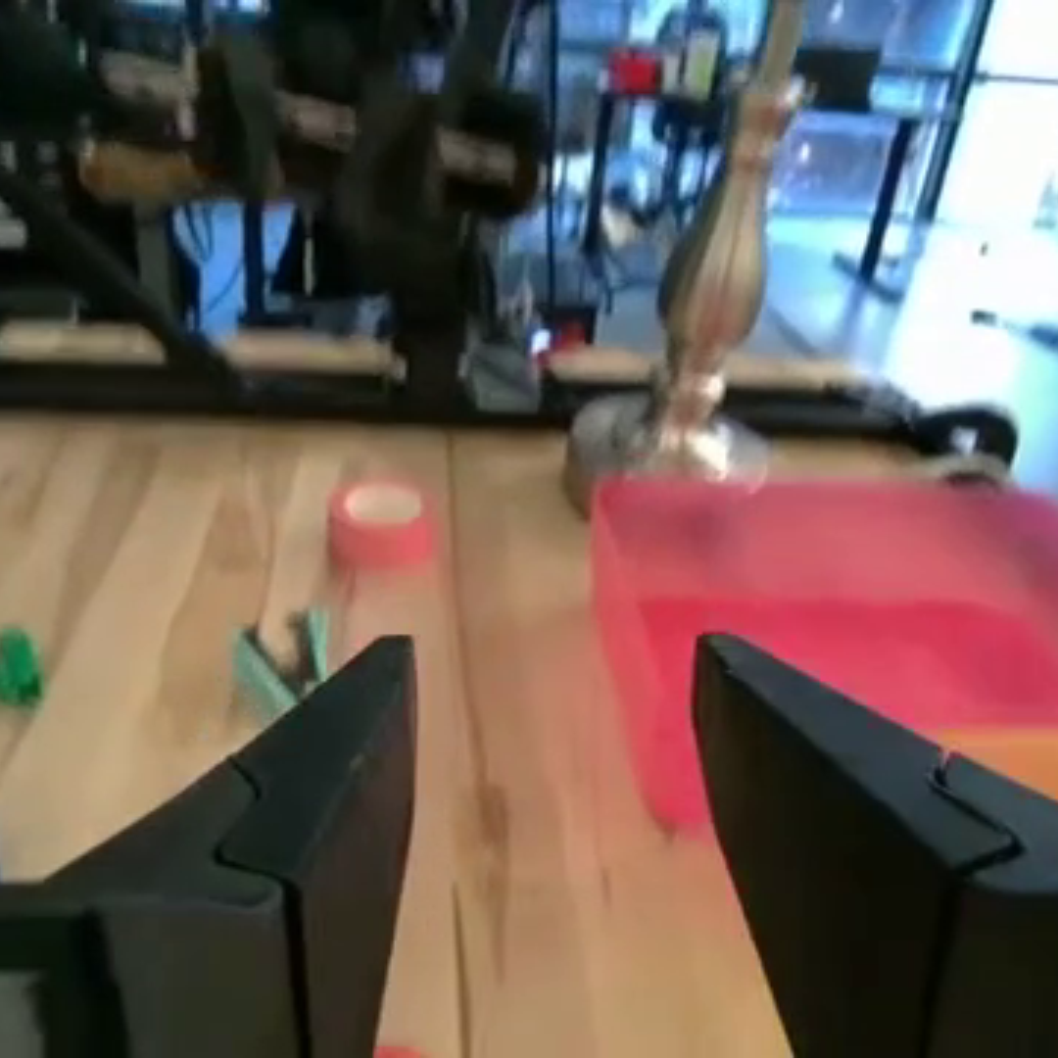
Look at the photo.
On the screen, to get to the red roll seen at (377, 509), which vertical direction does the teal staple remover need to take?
up

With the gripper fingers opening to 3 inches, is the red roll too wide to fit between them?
no

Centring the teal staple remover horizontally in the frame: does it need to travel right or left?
right

